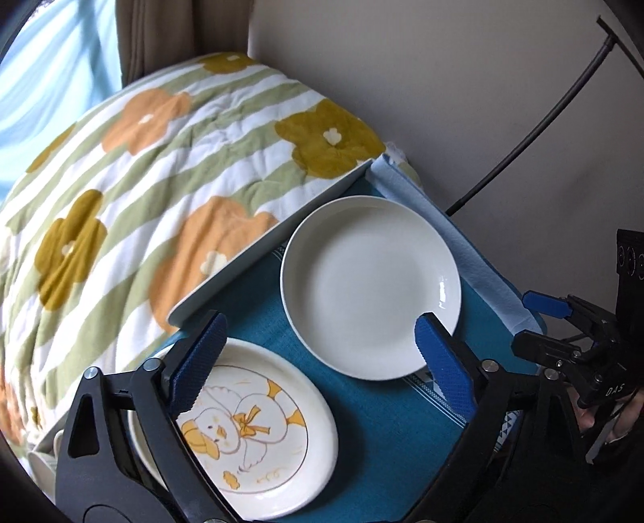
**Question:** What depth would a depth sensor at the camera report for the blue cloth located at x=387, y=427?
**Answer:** 7.5in.

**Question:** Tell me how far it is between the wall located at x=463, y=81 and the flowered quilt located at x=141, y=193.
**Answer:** 30.9in.

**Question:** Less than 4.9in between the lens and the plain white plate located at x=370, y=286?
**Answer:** No.

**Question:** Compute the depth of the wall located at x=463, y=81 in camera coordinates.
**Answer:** 16.6in.

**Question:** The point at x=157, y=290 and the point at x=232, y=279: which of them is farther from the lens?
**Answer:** The point at x=157, y=290.

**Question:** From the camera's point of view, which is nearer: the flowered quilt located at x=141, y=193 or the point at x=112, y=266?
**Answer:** The point at x=112, y=266.

